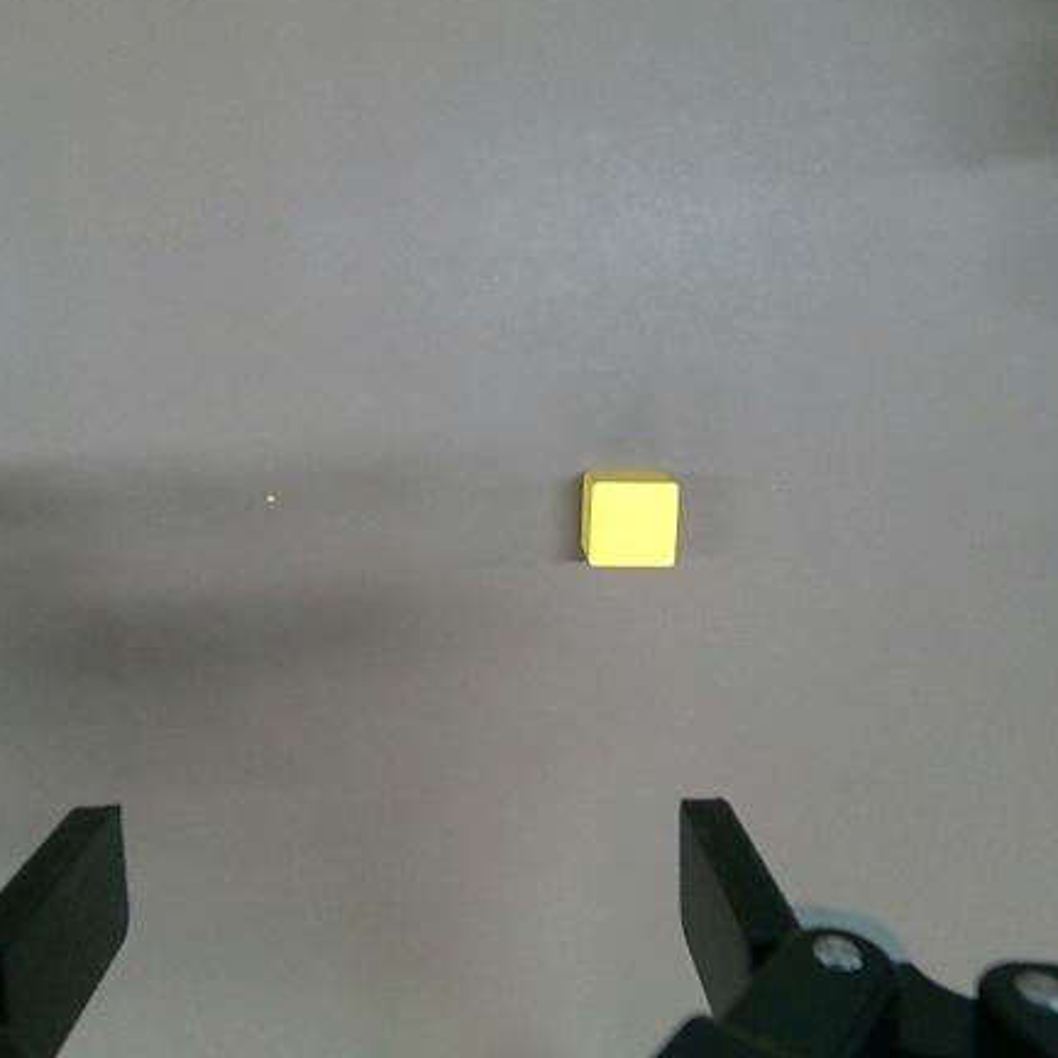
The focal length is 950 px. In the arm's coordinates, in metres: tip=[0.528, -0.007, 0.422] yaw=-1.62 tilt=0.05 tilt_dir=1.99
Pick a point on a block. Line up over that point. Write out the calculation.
Block: pixel (631, 507)
Spot straight below the gripper: (475, 474)
Gap right in the image: about 0.092 m
Gap up in the image: about -0.015 m
Image right, in the arm's axes = (cos(yaw), sin(yaw)) = (cos(-1.62), sin(-1.62)) = (-0.049, -0.999)
Image up, in the arm's axes = (-sin(yaw), cos(yaw)) = (0.999, -0.049)
Move = gap right * image right + gap up * image up = 0.092 * (-0.049, -0.999) + (-0.015) * (0.999, -0.049) = (-0.019, -0.091) m
Target = tip + move = (0.528, -0.007) + (-0.019, -0.091) = (0.509, -0.098) m
Distance to move = sqrt((-0.019)^2 + (-0.091)^2) = 0.093 m
Already lined up (within 0.02 m)? 0.093 >= 0.02, so no
